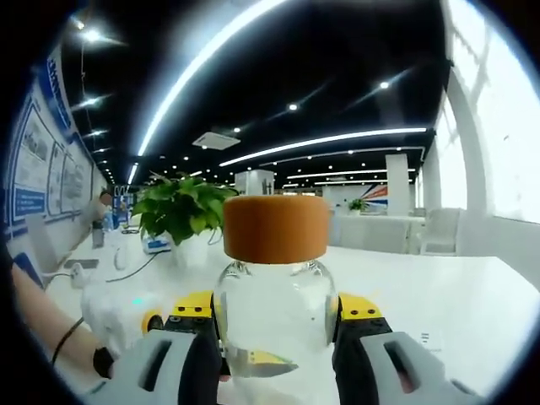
Scanning the image like a line of English text, which would you come to first, the potted plant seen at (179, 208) or the brown lid?

the potted plant

If the gripper drifted off the potted plant and ended up over the brown lid, which way did it drift, right or left?

right

Of the statements the brown lid is nearer or the potted plant is nearer, regarding closeness to the lens, which one holds?

the brown lid is nearer

To bring the camera into contact with one of the potted plant or the brown lid, which needs more travel?

the potted plant

